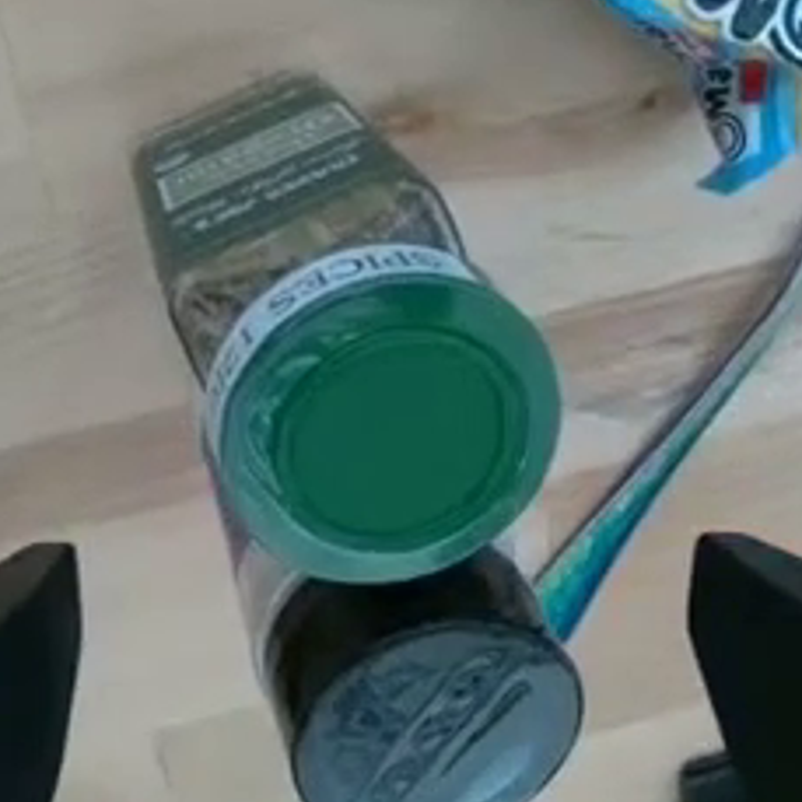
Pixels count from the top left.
From this photo, how wide is the green-lidded jar at (369, 358)?
A: 7.8 cm
B: 16.5 cm
C: 3.7 cm
C
which of the teal handle at (569, 579) and the green-lidded jar at (369, 358) does the camera see from farther away
A: the green-lidded jar
B: the teal handle
B
